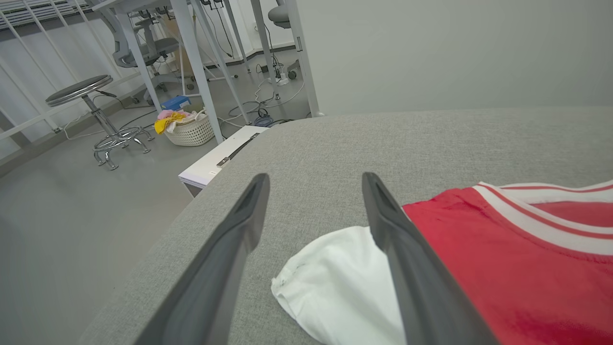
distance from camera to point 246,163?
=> ~36.8 cm.
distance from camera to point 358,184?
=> ~25.3 cm.
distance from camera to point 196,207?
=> ~31.4 cm.
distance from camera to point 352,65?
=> ~58.8 cm.
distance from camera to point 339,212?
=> ~23.1 cm.
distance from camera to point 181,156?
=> ~130.1 cm.
